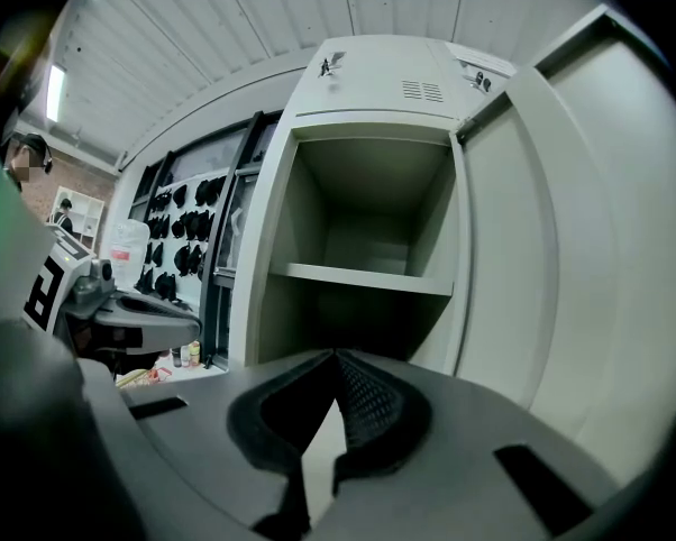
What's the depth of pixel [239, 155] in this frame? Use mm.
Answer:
1109
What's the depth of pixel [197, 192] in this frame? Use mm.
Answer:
1237
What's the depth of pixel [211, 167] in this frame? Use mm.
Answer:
1311
